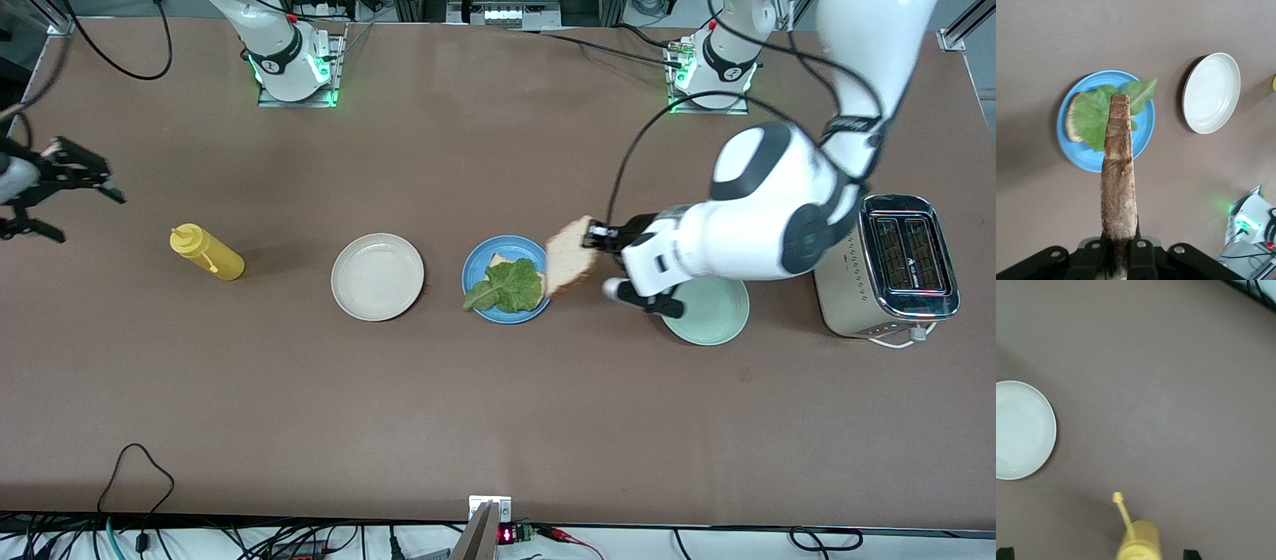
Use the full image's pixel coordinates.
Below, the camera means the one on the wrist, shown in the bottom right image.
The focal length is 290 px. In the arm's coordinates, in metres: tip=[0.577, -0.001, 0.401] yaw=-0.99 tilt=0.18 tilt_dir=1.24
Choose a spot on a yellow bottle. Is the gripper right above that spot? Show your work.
Yellow bottle: at (1137, 555)
Where the gripper would land: (1136, 487)
Gap right in the picture ~ 0.009 m
Gap up in the picture ~ -0.080 m
Picture right, in the arm's axes = (cos(yaw), sin(yaw)) = (cos(-0.99), sin(-0.99)) = (0.549, -0.836)
Picture up, in the arm's axes = (-sin(yaw), cos(yaw)) = (0.836, 0.549)
Move = gap right * picture right + gap up * picture up = 0.009 * (0.549, -0.836) + (-0.080) * (0.836, 0.549) = (-0.062, -0.051) m
New position = tip + move = (0.577, -0.001) + (-0.062, -0.051) = (0.515, -0.052) m
Distance to move = sqrt((-0.062)**2 + (-0.051)**2) = 0.080 m
Lined up (within 0.02 m)? 0.080 >= 0.02, so no
